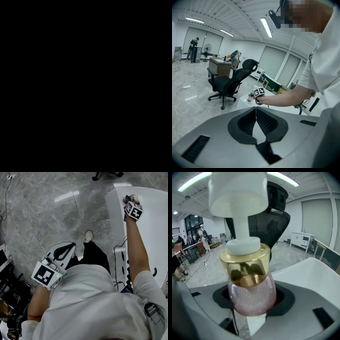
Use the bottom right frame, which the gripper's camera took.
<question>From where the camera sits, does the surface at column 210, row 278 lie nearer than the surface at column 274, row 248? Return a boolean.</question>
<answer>True</answer>
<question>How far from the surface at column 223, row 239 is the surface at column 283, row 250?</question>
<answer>It's about 15.6 feet.</answer>
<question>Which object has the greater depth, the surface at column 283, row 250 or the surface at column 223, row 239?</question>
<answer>The surface at column 223, row 239, it's more distant.</answer>
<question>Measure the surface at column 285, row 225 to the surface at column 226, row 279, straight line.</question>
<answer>3.9 feet</answer>
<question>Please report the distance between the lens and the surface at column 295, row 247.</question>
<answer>Estimated at 6.8 feet.</answer>
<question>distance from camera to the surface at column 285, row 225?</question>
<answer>The camera is 1.1 feet from the surface at column 285, row 225.</answer>
